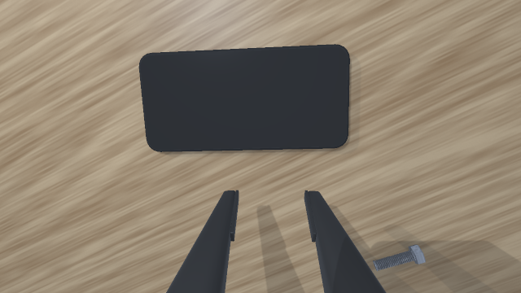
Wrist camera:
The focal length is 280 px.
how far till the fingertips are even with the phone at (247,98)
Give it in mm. 58 mm.
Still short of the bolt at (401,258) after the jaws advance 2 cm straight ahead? No.
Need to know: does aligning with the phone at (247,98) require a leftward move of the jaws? Yes.
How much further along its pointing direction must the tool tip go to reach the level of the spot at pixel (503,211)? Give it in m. 0.027 m.
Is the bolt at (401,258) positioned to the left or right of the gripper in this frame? Right.
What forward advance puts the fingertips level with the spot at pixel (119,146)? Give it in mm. 58 mm.
